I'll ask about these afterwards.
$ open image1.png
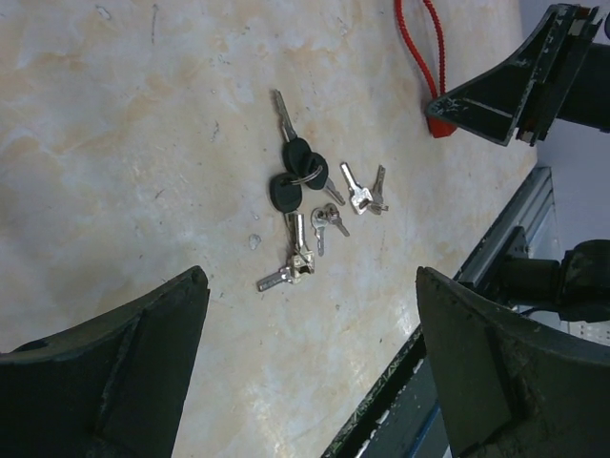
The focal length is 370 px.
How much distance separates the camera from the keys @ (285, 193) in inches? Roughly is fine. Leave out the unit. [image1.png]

9

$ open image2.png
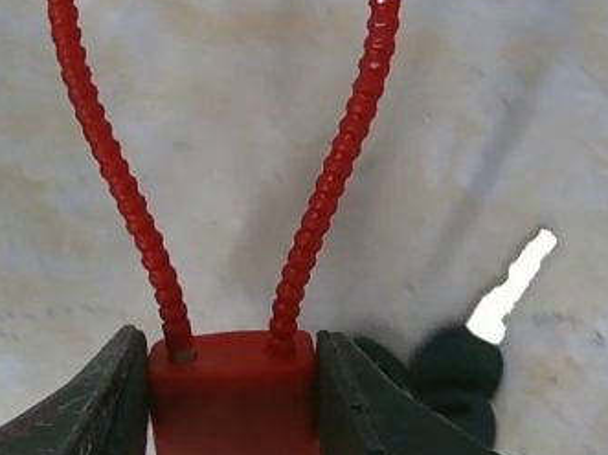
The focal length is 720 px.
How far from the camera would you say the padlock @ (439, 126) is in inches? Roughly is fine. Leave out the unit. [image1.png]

14

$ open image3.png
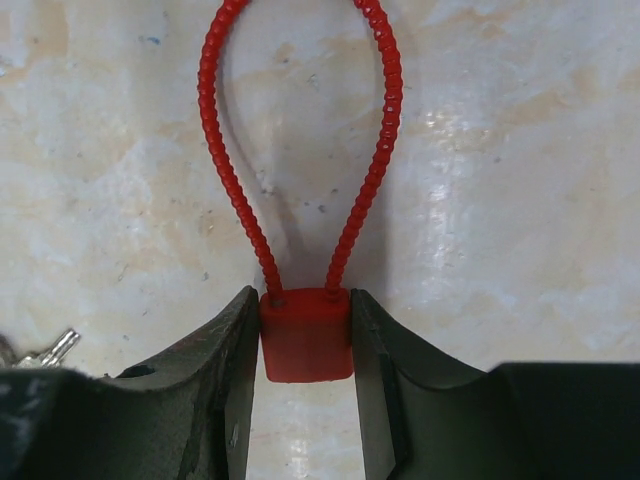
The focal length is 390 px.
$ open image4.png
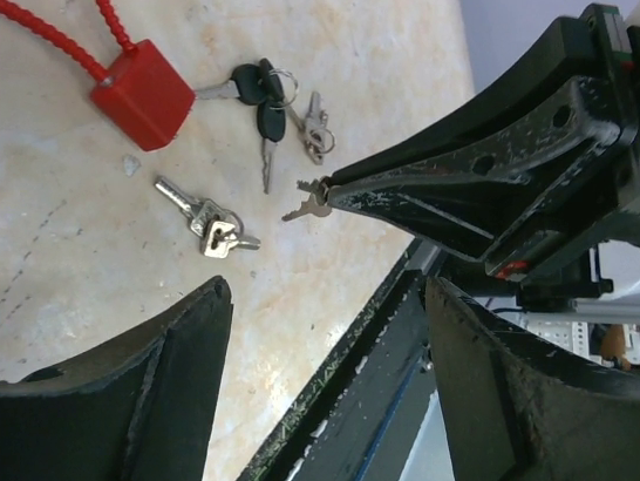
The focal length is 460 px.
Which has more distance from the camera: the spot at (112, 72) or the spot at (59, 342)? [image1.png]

spot at (112, 72)

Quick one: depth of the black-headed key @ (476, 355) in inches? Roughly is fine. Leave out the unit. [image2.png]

7

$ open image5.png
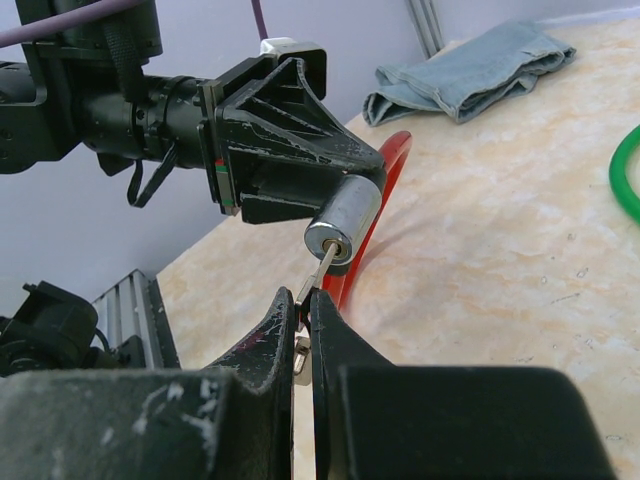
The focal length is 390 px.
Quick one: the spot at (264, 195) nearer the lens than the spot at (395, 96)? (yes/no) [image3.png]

No.

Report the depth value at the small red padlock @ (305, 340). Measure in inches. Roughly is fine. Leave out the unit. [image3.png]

5

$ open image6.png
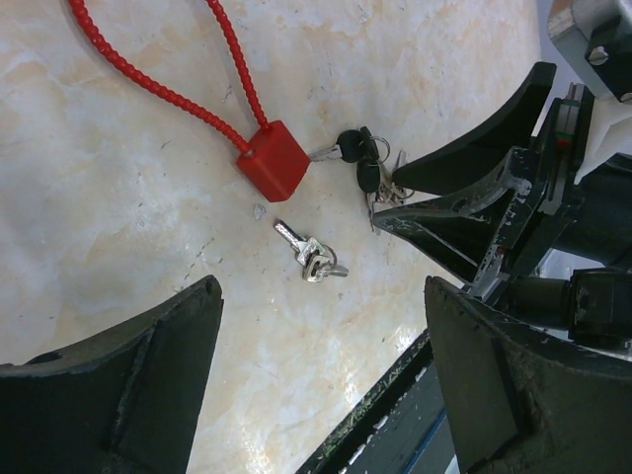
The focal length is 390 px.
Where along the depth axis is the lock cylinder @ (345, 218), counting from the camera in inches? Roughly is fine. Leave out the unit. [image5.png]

7

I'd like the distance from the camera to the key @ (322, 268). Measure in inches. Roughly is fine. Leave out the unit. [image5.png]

6

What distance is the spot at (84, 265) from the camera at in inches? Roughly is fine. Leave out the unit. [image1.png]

6

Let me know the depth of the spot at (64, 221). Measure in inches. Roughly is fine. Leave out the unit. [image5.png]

24

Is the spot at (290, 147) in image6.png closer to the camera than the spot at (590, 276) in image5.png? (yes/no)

Yes.

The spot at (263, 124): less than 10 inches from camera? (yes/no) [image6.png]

Yes.

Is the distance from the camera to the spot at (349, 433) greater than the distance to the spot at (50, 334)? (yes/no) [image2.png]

No.

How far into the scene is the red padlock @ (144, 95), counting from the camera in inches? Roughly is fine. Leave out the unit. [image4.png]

7

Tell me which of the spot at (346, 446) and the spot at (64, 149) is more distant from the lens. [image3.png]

spot at (346, 446)

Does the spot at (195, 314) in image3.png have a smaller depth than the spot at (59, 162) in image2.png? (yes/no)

Yes.

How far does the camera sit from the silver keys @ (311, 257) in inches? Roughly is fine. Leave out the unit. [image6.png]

10

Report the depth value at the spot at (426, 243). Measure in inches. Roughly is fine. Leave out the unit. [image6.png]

10

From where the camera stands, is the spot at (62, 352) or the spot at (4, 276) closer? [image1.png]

spot at (62, 352)

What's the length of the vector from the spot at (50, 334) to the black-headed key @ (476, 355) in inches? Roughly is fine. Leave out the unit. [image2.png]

5

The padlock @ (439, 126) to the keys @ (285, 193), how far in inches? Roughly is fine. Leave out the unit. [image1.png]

8

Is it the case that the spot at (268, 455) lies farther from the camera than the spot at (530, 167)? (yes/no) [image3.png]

Yes.

